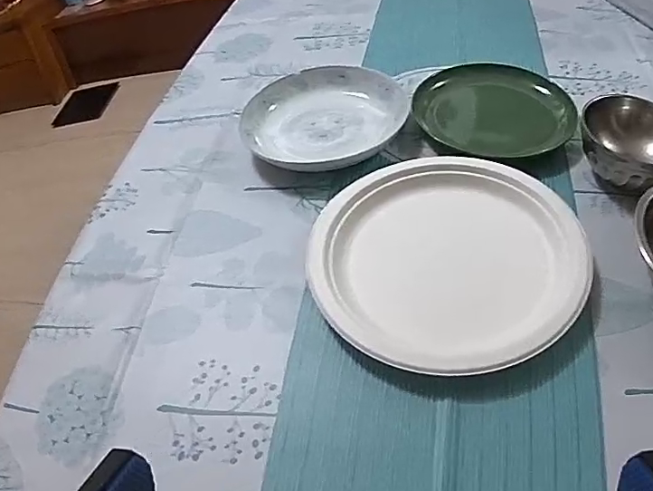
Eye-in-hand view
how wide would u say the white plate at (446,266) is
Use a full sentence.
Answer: The span of the white plate at (446,266) from edge to edge is 22.6 cm.
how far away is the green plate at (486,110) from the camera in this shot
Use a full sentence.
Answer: Measured from the camera, the green plate at (486,110) is 57.1 cm away.
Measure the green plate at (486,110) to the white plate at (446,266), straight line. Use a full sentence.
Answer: A straight line from the green plate at (486,110) to the white plate at (446,266) would be 22.4 cm long.
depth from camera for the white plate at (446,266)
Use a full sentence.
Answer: Along the camera's viewing axis, the white plate at (446,266) is 44.8 cm out.
